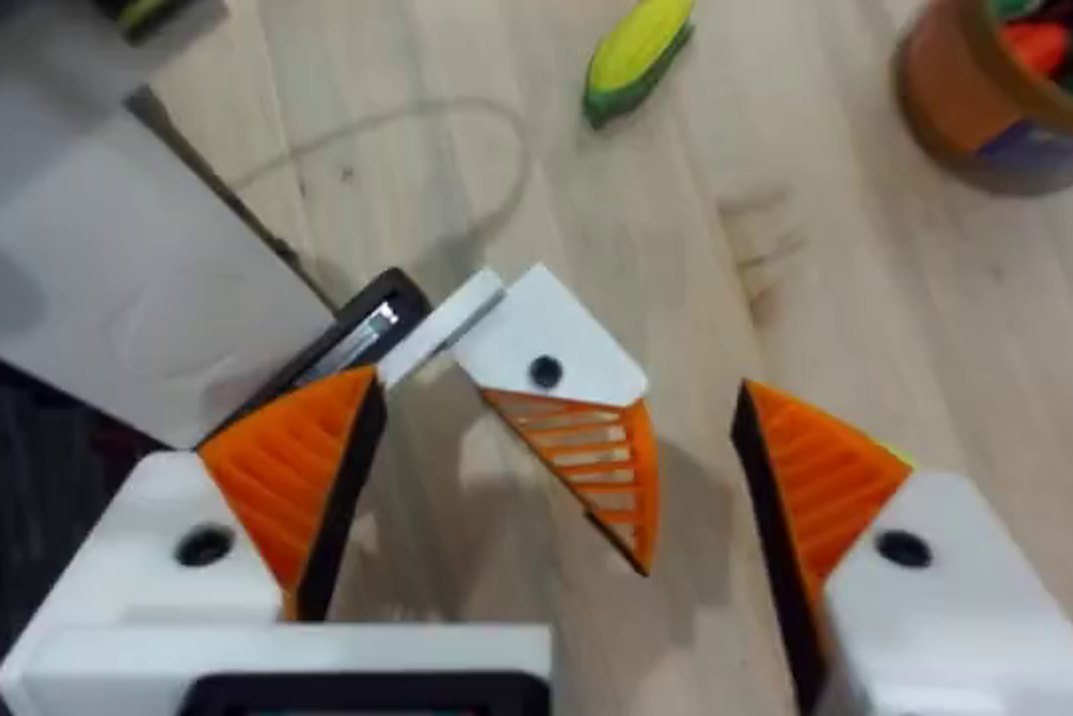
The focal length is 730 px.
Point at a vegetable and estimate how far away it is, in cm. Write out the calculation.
Pixel: (640, 50)
Endpoints: (605, 36), (660, 75)
Size in the image = √((660 − 605)² + (75 − 36)²) = 67 px
Real size ≈ 3.8 cm
Distance = focal length × real size / size in the image = 730 × 3.8 / 67 = 41.4 cm
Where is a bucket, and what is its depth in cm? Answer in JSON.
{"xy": [1008, 82], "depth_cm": 34.3}
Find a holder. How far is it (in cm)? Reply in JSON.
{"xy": [551, 347], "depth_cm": 22.3}
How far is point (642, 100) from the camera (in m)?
0.428
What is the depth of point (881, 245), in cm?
42.1
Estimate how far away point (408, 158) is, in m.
0.423
